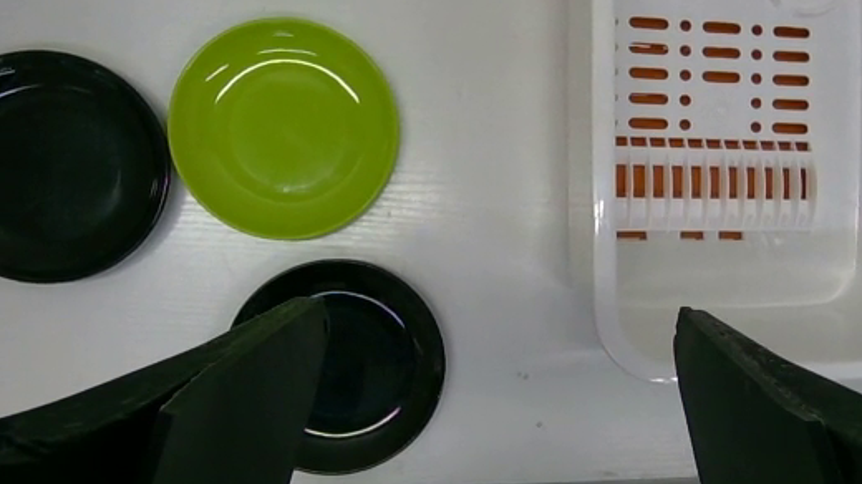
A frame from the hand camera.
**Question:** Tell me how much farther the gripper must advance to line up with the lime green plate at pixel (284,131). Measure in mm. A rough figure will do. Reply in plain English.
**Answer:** That'd be 265 mm.

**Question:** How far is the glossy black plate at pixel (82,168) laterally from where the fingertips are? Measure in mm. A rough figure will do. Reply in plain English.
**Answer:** About 289 mm to the left.

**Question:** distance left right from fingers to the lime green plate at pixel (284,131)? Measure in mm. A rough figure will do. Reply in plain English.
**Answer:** Should be 162 mm to the left.

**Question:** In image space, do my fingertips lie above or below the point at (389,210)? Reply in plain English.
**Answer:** The fingertips appear below the point at (389,210) in the image.

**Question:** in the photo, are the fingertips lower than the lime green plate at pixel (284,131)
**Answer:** Yes.

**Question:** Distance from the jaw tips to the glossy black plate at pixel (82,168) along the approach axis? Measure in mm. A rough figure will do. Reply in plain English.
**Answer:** 227 mm from the fingertips.

